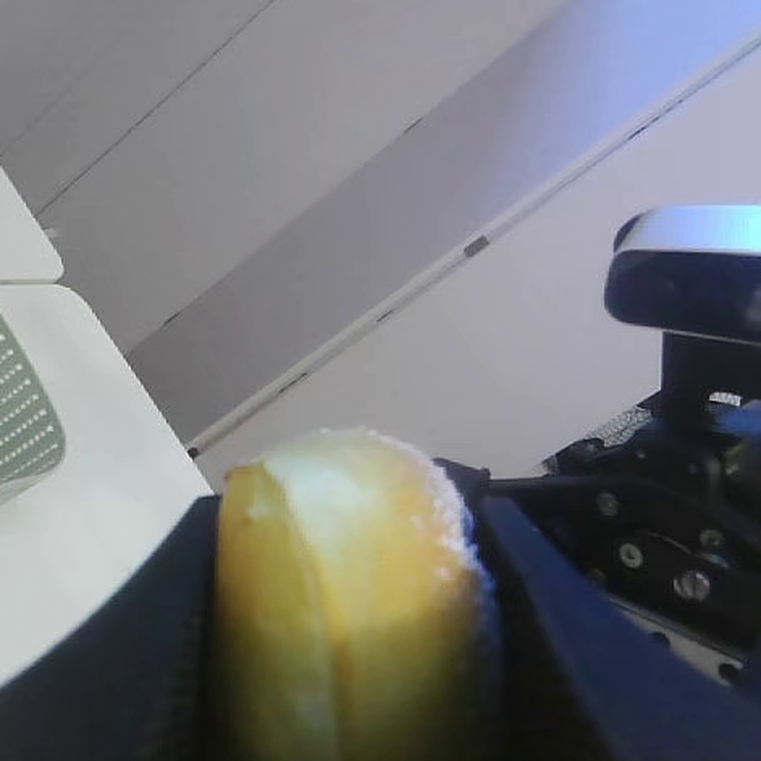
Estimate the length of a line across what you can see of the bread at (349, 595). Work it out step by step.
Actual size ~ 3.2 cm
Edges: (215, 595), (488, 595)
Size in pixels = 488 - 215 = 273 px
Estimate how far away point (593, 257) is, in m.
1.282
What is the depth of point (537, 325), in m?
1.306
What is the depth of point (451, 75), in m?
1.542
